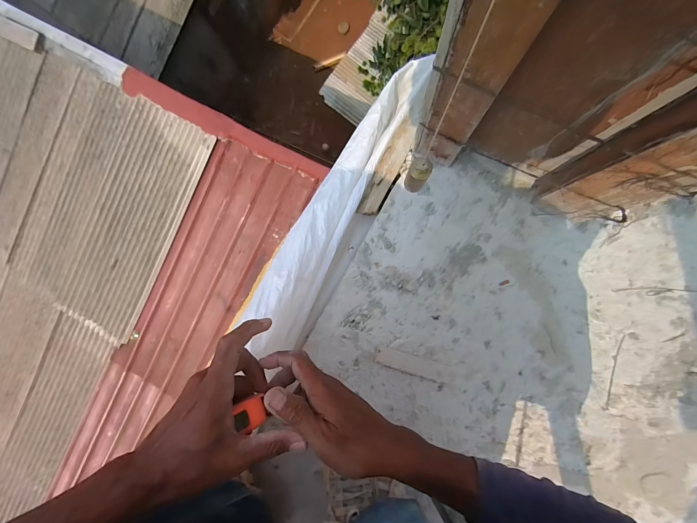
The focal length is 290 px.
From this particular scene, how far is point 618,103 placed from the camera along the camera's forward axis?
269 mm

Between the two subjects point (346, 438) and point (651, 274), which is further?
point (651, 274)

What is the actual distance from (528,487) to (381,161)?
44.5 cm

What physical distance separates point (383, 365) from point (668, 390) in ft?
1.35

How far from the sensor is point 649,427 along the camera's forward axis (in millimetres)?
427

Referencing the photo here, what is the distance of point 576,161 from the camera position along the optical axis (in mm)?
361

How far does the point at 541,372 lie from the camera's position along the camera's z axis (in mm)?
441

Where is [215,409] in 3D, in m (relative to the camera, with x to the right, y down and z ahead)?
(-0.118, 0.131, 0.260)

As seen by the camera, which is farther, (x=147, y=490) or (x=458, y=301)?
(x=458, y=301)

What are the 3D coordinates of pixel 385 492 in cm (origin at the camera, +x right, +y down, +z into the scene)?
(5.2, 32.5, 41.3)

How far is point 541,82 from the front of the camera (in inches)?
11.26

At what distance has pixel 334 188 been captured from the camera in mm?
498

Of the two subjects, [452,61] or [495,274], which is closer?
[452,61]

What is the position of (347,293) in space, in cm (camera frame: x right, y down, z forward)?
(-0.1, 5.2, 48.0)

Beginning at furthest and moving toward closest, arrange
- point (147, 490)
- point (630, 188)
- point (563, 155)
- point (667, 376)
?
point (667, 376)
point (563, 155)
point (630, 188)
point (147, 490)

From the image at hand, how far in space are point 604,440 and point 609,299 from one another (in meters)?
0.21

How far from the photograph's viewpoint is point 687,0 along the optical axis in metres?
0.18

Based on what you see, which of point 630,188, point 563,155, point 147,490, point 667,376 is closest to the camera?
point 147,490

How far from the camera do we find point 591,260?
1.454 feet

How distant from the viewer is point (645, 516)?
42.7 centimetres

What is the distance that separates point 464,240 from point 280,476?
0.49 m

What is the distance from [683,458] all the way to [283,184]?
281.5 cm

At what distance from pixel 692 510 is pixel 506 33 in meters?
0.68
